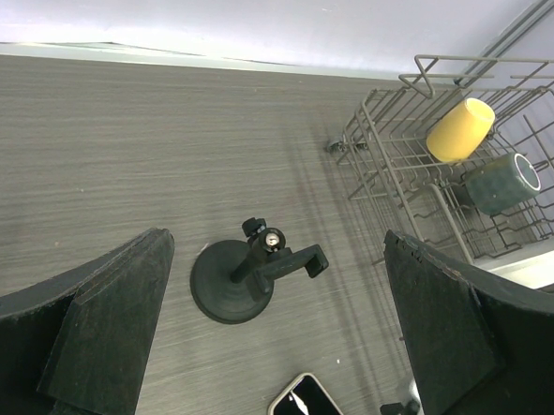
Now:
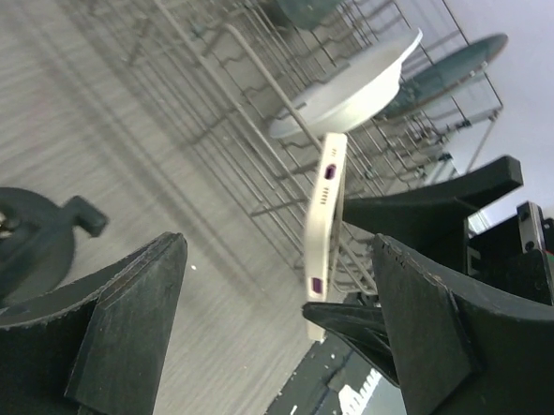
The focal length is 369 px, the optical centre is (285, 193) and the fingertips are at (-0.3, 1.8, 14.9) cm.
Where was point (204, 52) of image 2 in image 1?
[400, 206]
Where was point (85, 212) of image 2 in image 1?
[320, 255]
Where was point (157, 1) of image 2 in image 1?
[389, 164]
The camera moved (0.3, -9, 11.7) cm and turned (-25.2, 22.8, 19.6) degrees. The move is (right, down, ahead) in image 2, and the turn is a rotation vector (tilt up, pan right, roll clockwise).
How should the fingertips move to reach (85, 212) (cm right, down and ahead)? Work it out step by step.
Same point in image 1: (320, 255)
Lens distortion: small
Corrected for the turn = (320, 255) rotated by (25.2, -22.8, -19.6) degrees = (160, 100)
Parallax in y = 100 - 212 = -112 px
Pixels from centre = 100 - 193 = -93 px
Depth = (focal length * move down - pixels from centre * move ahead) / parallax = (369 * (-9) - (-93) * 11.7) / (-112) = (-3321 - (-1088.1)) / (-112) = -2232.9 / (-112) = 19.9 cm
Right of the camera = (x - centre x) * depth / focal length = (85 - 285) * 19.9 / 369 = -10.8 cm
Down from the camera = (y - centre y) * depth / focal length = (212 - 193) * 19.9 / 369 = 1.0 cm
Offset = (right, down, depth) - fingertips = (-10.8, 1.0, 19.9) - (-0.3, 1.8, 14.9) = (-10.5, -0.8, 5.0) cm
Between the fingers? no
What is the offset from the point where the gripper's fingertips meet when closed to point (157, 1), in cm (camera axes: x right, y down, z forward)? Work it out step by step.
Same point in image 1: (389, 164)
Lens distortion: small
Corrected for the turn = (389, 164) rotated by (25.2, -22.8, -19.6) degrees = (195, -26)
Parallax in x = 195 - 157 = 38 px
Pixels from centre = 195 - 285 = -90 px
Depth = (focal length * move right - pixels from centre * move ahead) / parallax = (369 * 0.3 - (-90) * 11.7) / 38 = (110.7 - (-1053)) / 38 = 1163.7 / 38 = 30.6 cm
Right of the camera ≈ -10.7 cm
Down from the camera ≈ -16.1 cm
Offset = (right, down, depth) - fingertips = (-10.7, -16.1, 30.6) - (-0.3, 1.8, 14.9) = (-10.4, -17.9, 15.7) cm
Between the fingers? no
